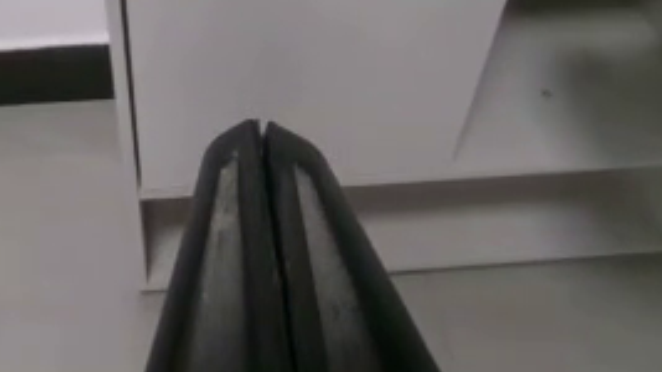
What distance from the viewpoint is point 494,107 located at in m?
0.632

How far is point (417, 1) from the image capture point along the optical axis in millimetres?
473

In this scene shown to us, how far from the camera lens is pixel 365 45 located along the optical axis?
0.490m

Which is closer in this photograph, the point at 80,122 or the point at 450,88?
the point at 450,88

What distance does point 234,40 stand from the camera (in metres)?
0.463

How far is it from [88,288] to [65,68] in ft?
0.703

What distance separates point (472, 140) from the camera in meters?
0.610

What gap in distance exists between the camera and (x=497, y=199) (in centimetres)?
72.6

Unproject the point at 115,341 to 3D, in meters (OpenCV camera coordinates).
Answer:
(-0.168, 0.121, 0.614)

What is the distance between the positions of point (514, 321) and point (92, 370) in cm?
34.2

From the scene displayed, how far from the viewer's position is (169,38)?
450 mm

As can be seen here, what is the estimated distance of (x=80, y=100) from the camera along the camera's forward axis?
0.747m

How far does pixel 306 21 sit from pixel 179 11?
0.073m

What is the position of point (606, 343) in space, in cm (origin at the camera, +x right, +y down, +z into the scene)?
(21.7, 12.7, 69.5)

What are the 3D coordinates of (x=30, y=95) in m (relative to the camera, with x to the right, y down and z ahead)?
(-0.282, -0.086, 0.729)

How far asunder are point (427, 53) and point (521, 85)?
0.167 m

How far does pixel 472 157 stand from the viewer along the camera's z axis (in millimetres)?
601

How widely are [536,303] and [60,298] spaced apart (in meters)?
0.392

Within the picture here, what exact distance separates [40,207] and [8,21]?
0.542 feet
